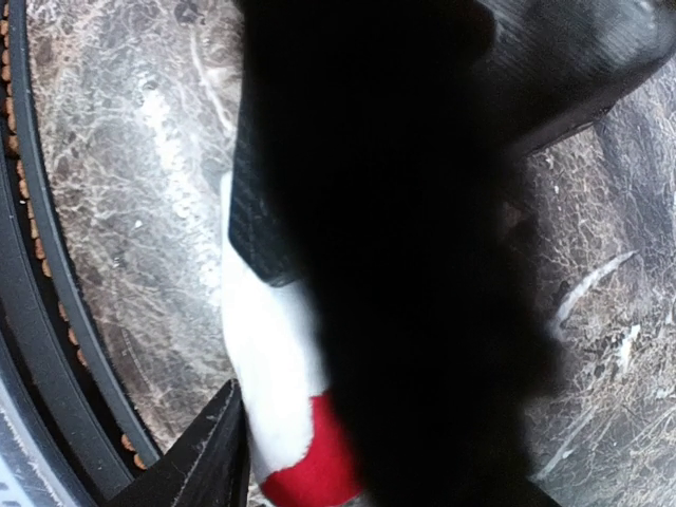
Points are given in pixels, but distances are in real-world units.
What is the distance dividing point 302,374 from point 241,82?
0.251ft

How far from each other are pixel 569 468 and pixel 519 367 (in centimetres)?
6.4

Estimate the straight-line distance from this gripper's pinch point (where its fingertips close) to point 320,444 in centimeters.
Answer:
1.5

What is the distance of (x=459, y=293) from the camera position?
9.8 cm

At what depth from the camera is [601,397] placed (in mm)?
105

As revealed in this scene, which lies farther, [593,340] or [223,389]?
[593,340]

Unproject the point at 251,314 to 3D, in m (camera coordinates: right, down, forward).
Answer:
(-0.015, 0.012, 0.072)

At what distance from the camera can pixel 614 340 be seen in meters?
0.103

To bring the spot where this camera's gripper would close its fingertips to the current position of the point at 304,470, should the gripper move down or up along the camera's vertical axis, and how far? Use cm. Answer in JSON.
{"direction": "down", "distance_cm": 1.7}

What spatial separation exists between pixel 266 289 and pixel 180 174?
4.6 cm

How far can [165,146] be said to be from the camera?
9.1 centimetres

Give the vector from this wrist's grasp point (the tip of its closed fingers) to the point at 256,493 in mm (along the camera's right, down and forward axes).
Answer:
(-25, 51, 22)

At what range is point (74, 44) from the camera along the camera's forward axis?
8.6 cm

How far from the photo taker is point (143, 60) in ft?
0.290

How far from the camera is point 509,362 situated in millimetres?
101

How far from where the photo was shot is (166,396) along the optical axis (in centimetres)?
9.8

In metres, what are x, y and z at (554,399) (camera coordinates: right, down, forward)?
(0.080, 0.051, 0.103)

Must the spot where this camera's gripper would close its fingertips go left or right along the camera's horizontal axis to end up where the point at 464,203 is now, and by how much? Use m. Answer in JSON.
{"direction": "right", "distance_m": 0.037}

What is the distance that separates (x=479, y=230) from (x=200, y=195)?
0.078 metres

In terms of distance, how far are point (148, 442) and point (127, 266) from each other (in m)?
0.060

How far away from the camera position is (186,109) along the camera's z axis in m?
0.091

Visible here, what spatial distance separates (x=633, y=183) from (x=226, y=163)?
0.138m

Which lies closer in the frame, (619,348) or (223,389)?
(223,389)

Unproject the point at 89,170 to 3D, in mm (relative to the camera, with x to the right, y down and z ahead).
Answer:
(-72, -25, 91)
